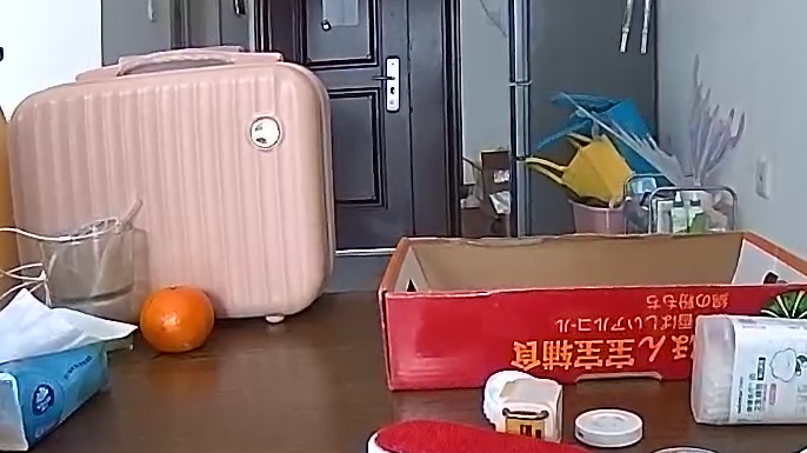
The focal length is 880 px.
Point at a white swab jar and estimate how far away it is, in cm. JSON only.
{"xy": [761, 373], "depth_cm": 52.2}
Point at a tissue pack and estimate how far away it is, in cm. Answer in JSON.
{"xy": [8, 385], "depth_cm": 48.4}
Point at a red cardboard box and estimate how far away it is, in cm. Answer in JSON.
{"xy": [608, 338], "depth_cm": 60.7}
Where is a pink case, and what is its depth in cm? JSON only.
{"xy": [173, 185], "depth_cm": 72.6}
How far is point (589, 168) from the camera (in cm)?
292.2
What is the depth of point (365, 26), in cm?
466.1
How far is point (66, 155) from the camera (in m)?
0.70
